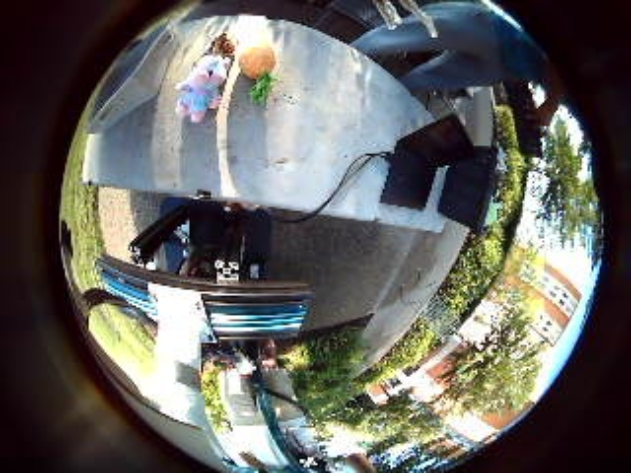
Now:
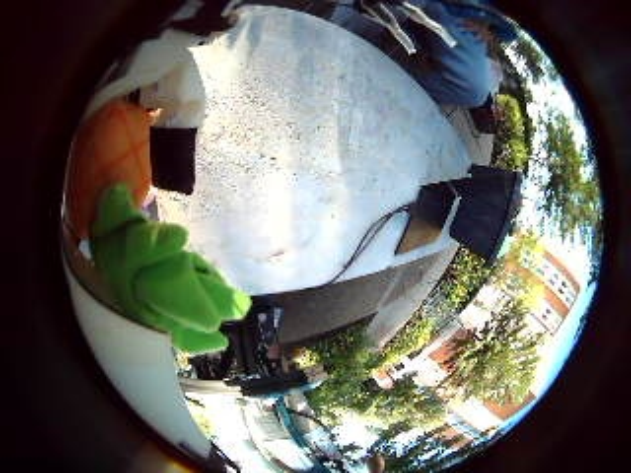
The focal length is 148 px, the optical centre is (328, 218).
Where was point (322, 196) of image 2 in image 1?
[318, 125]
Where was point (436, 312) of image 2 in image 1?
[435, 322]
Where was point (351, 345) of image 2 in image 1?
[346, 346]
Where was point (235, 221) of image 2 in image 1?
[261, 129]
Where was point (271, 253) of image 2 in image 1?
[277, 159]
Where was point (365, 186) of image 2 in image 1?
[350, 128]
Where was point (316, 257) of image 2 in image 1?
[311, 174]
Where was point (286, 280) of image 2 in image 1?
[285, 192]
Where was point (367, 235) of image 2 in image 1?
[352, 169]
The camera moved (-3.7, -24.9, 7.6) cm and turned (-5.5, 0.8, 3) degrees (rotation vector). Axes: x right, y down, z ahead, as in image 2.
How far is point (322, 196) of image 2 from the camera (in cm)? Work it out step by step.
In image 1: (318, 125)
Lens distortion: too large to triangulate
Depth ≈ 26.5 cm
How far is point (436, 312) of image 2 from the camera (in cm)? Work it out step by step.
In image 1: (435, 322)
Lens distortion: too large to triangulate
Depth ≈ 322.3 cm
